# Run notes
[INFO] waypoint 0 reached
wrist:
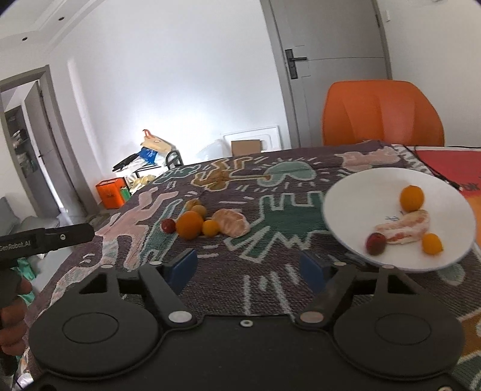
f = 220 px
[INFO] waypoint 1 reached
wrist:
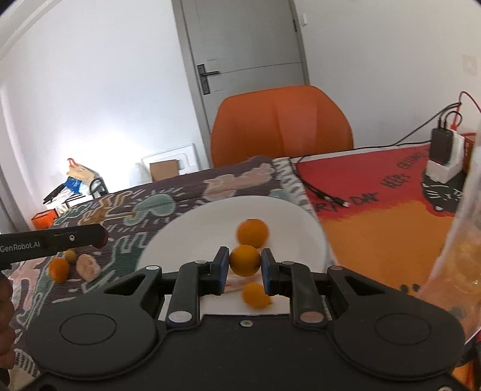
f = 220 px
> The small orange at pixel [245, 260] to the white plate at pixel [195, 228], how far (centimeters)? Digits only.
18.9
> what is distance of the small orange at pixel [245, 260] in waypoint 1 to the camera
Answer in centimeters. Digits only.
12.2
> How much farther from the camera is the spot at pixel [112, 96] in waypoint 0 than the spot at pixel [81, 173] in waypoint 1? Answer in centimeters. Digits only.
26.7
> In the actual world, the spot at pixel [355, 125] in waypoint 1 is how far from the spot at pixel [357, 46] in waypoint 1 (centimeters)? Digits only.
43.6
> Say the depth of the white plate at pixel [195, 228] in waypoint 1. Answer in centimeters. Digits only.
29.8
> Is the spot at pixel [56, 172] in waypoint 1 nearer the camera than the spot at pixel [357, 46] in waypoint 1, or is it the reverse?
spot at pixel [357, 46] in waypoint 1
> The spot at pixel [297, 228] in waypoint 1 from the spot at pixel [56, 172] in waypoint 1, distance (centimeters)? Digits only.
250.5
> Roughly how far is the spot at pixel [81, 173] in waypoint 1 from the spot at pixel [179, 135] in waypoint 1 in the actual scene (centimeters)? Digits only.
98.6
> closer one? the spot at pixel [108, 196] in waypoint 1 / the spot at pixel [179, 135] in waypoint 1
spot at pixel [108, 196] in waypoint 1
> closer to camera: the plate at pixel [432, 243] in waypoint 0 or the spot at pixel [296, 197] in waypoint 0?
plate at pixel [432, 243] in waypoint 0
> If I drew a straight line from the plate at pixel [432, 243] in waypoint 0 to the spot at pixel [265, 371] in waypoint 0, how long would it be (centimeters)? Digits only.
24.2
